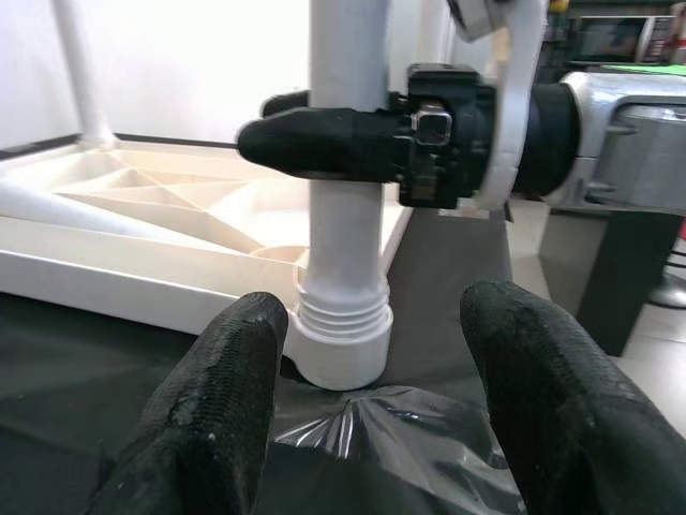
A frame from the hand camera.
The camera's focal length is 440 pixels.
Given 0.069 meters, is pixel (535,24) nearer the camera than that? no
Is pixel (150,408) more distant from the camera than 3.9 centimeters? yes
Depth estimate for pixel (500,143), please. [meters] 0.175 meters
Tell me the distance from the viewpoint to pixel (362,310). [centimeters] 24.1 centimeters
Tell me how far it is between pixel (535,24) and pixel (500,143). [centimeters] 4.4 centimeters
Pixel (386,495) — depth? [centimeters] 19.7 centimeters
